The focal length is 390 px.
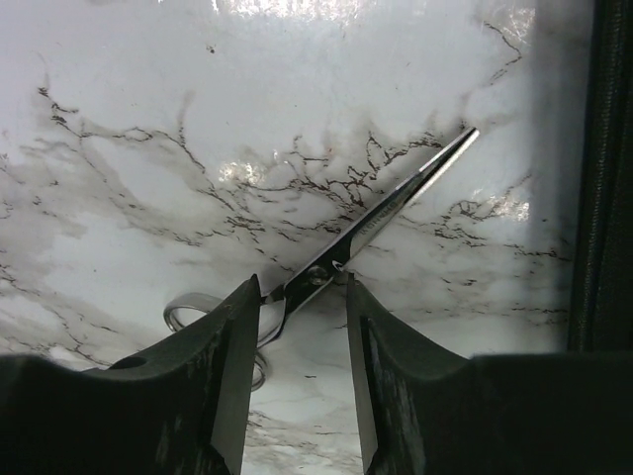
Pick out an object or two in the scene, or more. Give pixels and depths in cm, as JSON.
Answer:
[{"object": "silver scissors", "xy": [386, 223], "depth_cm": 13.7}, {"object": "marble table", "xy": [149, 148], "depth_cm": 14.0}]

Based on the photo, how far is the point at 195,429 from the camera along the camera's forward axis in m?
0.07

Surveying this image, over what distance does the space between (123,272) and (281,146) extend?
0.304 ft

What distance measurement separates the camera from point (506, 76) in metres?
0.11

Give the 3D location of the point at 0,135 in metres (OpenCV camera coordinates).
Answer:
(-0.123, -0.040, 0.148)

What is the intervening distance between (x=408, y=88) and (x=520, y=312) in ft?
0.30

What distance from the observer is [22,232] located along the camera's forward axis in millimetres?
167

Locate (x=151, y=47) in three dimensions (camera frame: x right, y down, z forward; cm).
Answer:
(-5.4, -6.3, 12.5)

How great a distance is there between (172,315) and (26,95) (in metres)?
0.10

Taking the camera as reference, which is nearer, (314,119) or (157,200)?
(314,119)

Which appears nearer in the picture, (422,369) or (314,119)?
(422,369)

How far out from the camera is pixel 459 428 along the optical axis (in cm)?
4.0

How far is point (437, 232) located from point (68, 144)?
141 millimetres

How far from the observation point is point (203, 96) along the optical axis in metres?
0.13

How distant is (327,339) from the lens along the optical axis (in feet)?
0.54

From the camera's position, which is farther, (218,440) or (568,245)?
(568,245)

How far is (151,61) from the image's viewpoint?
127mm

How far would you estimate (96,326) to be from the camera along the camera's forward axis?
185mm
